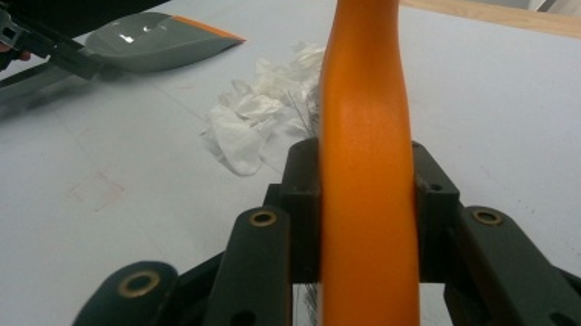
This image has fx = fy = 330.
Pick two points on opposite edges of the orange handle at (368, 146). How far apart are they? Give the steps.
Real size: about 2.3 cm
Edge pixels: (321, 146), (411, 146)
Apparent size = 411 - 321 = 90 px
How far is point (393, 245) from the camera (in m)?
0.073
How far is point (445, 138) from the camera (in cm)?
25.1
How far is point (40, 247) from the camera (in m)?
0.222
